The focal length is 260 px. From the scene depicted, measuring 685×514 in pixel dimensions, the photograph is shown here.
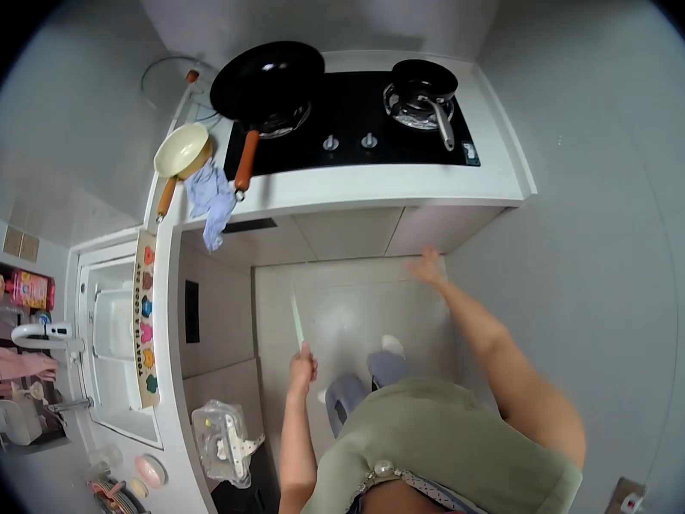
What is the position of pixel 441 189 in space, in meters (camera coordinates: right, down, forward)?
(0.251, -0.178, 0.628)

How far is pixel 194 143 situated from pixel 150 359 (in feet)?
2.070

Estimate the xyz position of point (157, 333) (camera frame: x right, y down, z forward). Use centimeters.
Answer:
(-49.8, 19.1, 55.3)

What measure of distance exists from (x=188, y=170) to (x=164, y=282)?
1.011 ft

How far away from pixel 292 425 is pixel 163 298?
0.464m

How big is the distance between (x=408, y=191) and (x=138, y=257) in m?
0.722

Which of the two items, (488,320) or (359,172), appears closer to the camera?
(488,320)

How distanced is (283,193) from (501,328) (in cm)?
56.3

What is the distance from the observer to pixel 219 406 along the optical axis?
59.0 centimetres

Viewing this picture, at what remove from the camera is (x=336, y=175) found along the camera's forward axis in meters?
0.639

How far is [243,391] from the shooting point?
94.1 cm

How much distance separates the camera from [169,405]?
503 mm

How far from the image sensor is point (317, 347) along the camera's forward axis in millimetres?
1202

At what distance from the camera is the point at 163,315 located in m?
0.562

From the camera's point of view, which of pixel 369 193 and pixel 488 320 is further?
pixel 369 193

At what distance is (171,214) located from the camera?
2.097 ft

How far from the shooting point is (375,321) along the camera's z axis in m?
1.249

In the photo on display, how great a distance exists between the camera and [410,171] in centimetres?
63.5

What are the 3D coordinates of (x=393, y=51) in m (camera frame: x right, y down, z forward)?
(0.156, -0.698, 0.675)

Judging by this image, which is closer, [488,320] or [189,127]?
[488,320]

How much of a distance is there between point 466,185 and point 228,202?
2.028 ft
